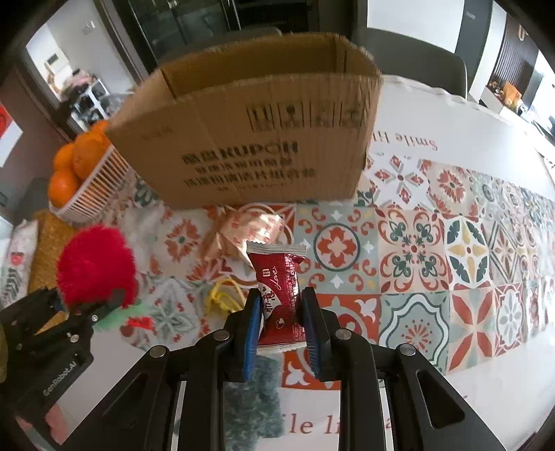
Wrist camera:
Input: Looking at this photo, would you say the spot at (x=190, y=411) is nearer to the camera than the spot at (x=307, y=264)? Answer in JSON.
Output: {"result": true}
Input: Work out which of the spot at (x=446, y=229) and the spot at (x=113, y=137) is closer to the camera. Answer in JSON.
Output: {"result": "spot at (x=113, y=137)"}
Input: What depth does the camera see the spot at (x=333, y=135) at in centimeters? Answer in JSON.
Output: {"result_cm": 14.7}
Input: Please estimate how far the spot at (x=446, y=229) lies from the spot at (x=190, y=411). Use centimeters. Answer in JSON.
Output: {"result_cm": 29.6}
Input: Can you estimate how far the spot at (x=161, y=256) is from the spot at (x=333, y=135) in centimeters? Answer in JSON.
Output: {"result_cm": 24.0}
